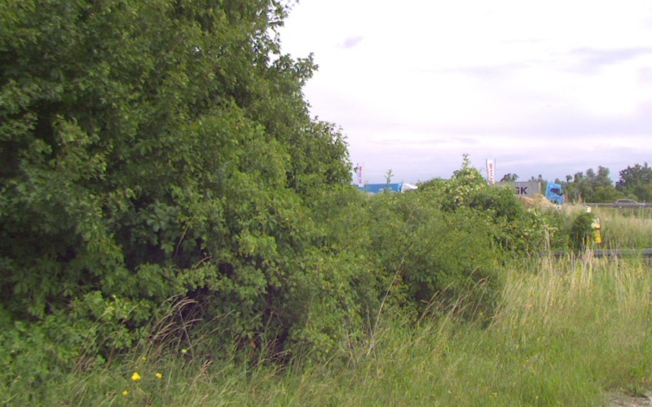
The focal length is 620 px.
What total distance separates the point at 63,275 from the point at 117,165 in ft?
3.62

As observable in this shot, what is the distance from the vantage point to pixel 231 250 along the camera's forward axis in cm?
569

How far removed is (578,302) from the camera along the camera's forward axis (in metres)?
8.57

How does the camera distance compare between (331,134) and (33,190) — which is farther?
(331,134)

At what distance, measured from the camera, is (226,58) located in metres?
5.28

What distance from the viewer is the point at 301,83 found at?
851 centimetres

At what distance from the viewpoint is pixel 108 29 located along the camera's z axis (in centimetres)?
456

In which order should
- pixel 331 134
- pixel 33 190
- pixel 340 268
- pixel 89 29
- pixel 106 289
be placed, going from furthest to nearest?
pixel 331 134 → pixel 340 268 → pixel 106 289 → pixel 89 29 → pixel 33 190

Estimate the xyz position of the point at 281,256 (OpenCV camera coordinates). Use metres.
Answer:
(-0.43, 0.50, 6.01)

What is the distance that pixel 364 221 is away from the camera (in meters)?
9.19

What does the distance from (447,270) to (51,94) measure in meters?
4.90

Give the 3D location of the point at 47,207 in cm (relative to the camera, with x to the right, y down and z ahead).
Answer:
(-194, 3, 436)

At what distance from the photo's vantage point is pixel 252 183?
6194mm

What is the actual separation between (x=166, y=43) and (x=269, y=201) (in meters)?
1.70

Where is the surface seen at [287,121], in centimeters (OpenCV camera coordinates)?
(-54, -110, 878)

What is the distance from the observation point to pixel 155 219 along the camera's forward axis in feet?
18.6

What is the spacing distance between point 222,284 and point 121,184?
119 cm

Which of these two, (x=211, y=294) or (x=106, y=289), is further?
(x=211, y=294)

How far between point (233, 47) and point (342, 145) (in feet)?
12.2

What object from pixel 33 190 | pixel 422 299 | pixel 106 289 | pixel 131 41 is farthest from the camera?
pixel 422 299

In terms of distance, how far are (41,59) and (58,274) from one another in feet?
5.81

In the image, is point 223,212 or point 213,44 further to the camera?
point 223,212

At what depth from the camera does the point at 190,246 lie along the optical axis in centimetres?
577
